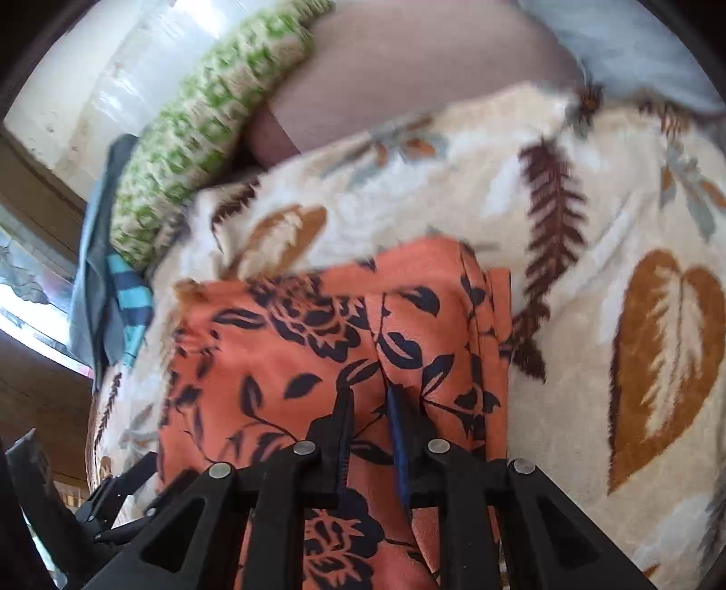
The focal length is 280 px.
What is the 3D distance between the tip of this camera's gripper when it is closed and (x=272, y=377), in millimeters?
56

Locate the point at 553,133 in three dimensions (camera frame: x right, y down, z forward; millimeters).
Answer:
(159, -159, 159)

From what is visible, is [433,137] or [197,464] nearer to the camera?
[197,464]

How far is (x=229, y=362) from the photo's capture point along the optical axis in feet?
0.524

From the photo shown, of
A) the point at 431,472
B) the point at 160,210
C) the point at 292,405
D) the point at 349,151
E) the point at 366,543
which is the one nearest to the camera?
the point at 431,472

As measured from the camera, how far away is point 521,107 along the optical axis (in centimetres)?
18.2

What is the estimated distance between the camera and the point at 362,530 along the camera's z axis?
0.318 feet

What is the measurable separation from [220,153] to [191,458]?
392 mm

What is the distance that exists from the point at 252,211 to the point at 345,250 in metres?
0.188

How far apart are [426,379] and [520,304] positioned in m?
0.083

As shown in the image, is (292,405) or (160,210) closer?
(292,405)

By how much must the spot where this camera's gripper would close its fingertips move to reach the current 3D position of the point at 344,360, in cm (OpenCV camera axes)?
(-1.3, -1.7, 0.6)

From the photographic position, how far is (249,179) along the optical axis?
1.231 feet

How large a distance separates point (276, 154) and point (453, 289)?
0.392m

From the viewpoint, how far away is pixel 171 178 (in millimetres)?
298

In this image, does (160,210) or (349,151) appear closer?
(349,151)

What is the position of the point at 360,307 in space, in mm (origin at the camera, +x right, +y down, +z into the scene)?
(-4, -6, 143)

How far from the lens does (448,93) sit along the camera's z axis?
10.22 inches

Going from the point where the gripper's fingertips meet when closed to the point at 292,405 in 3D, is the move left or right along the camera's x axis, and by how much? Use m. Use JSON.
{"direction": "left", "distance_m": 0.039}

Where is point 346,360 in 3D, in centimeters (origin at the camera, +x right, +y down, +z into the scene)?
(-1.0, 2.0, 13.5)

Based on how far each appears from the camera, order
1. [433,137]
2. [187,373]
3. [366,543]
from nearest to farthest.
[366,543]
[187,373]
[433,137]

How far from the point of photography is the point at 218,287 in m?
0.187

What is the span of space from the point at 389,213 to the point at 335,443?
192 mm

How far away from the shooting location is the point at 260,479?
0.225 feet

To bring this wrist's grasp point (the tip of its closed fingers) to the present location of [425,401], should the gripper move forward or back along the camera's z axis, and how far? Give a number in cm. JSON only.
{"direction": "back", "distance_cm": 2.1}

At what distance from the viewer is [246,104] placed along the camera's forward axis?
26.2 cm

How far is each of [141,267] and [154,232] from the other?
8.3 centimetres
